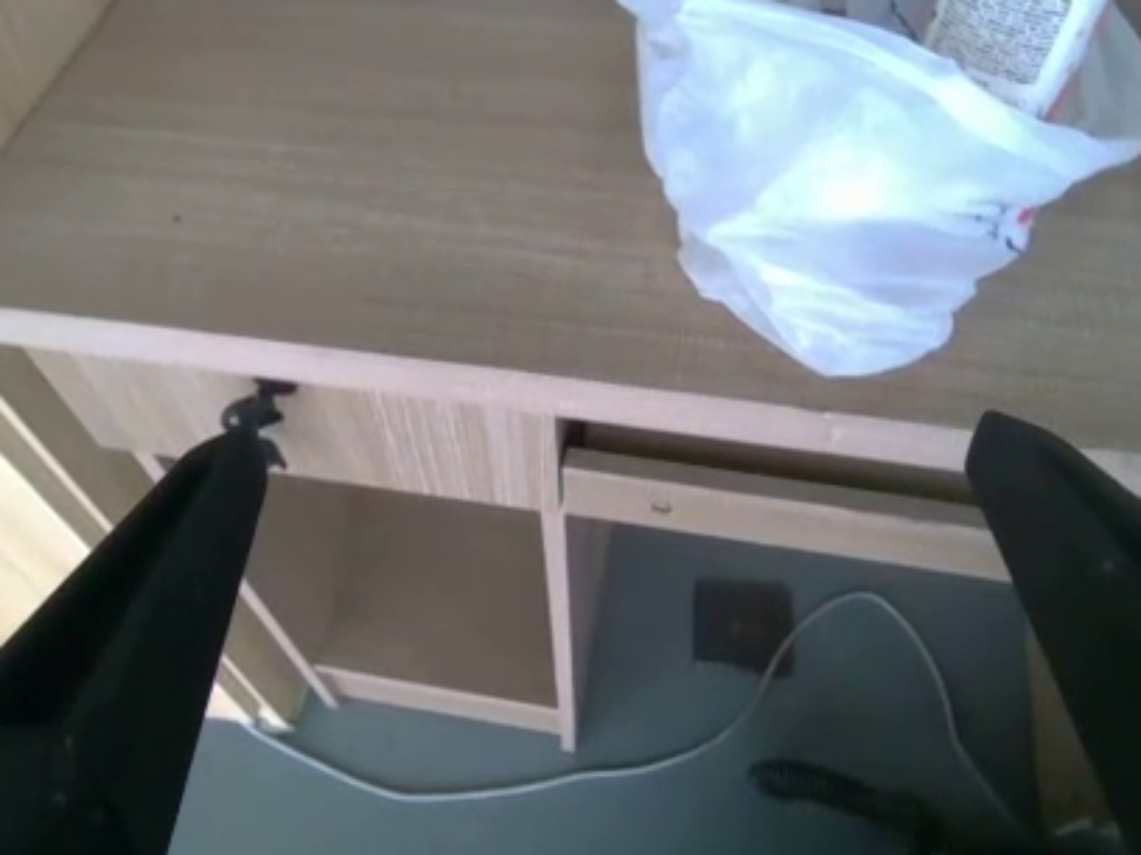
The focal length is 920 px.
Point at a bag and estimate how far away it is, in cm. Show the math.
Pixel: (859, 178)
Edges: (657, 172), (1097, 172)
Size in the image = 1097 − 657 = 440 px
Physical size ≈ 16.9 cm
Distance from the camera = focal length × physical size / size in the image = 920 × 16.9 / 440 = 35.3 cm
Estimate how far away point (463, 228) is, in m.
0.44
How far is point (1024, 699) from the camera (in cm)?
101.7
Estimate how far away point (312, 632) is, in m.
0.93
